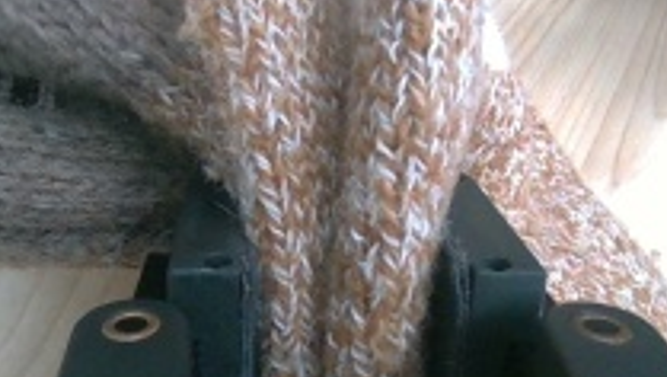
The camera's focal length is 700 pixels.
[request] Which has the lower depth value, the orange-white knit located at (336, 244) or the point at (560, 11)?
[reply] the orange-white knit located at (336, 244)
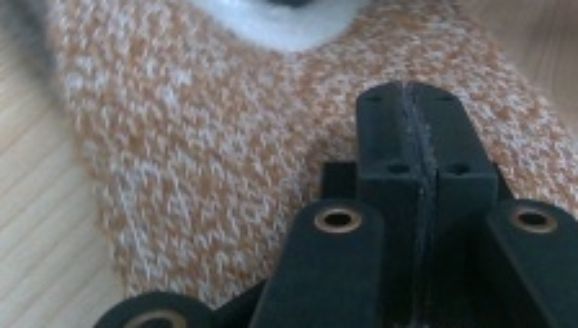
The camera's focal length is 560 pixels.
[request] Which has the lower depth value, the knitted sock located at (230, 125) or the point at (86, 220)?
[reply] the knitted sock located at (230, 125)
